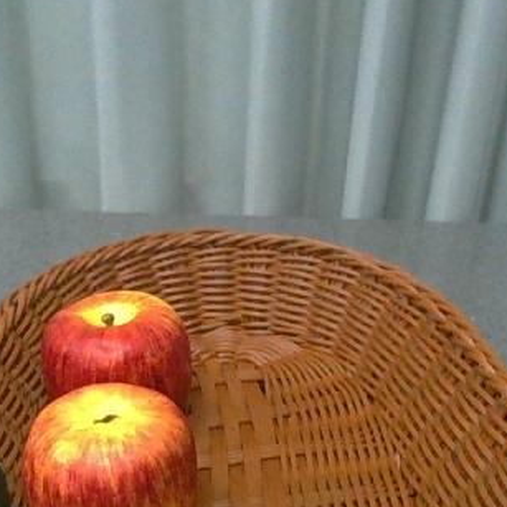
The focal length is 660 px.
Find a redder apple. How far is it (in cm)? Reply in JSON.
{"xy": [118, 347], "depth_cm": 28.7}
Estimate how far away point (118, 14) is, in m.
0.559
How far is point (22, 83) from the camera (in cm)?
62.3
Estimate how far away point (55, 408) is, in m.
0.253
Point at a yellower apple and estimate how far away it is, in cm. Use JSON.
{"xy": [111, 479], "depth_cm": 22.6}
